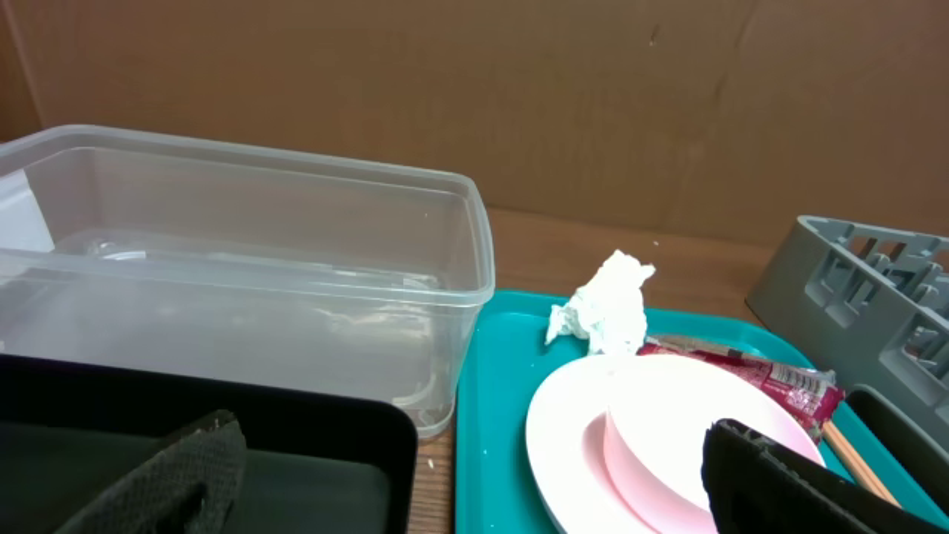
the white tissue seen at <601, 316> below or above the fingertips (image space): above
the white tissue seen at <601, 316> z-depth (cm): 40.6
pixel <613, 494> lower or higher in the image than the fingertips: lower
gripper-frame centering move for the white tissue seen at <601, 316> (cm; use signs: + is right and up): [+10.5, -14.3]
